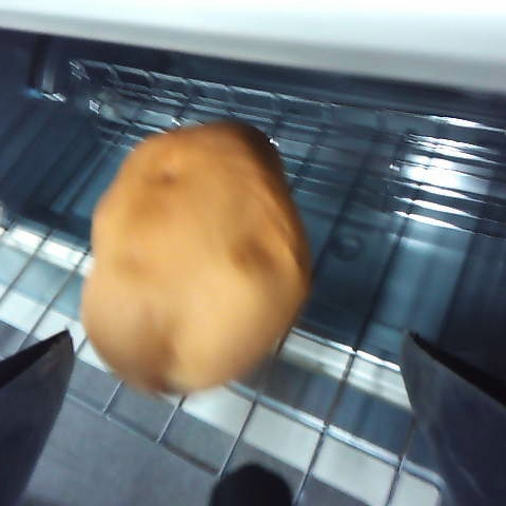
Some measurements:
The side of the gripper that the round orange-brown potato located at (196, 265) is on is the left.
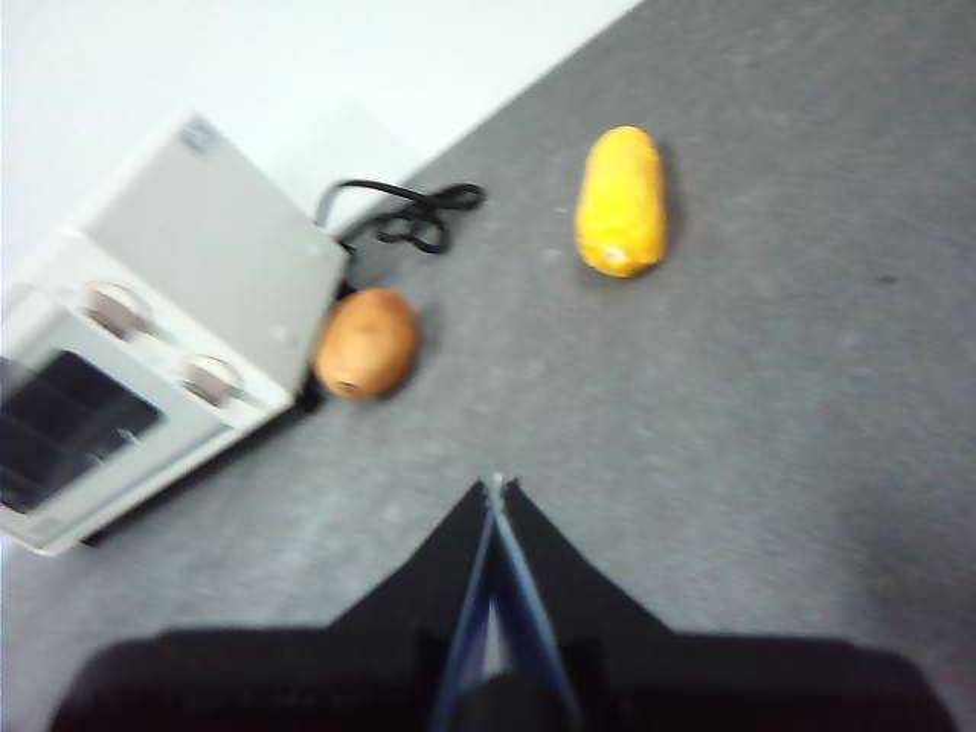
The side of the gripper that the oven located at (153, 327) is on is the left.
